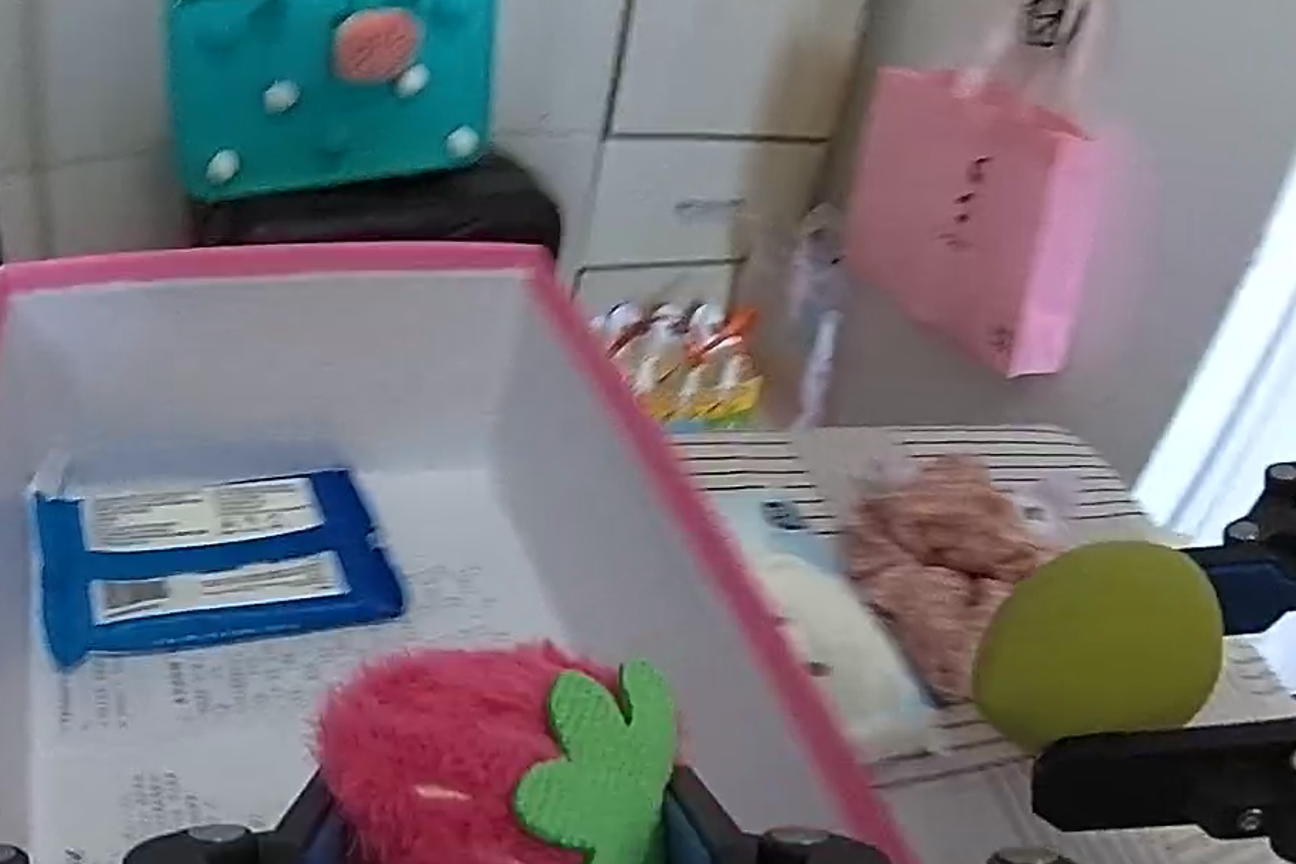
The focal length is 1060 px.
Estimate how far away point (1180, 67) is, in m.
0.769
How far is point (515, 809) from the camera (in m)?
0.125
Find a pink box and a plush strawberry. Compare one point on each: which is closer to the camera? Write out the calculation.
Pink box: pixel (777, 648), depth: about 26.1 cm
Plush strawberry: pixel (494, 846), depth: about 12.4 cm
Compare the depths: 12.4 < 26.1
Answer: plush strawberry
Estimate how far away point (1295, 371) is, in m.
0.835
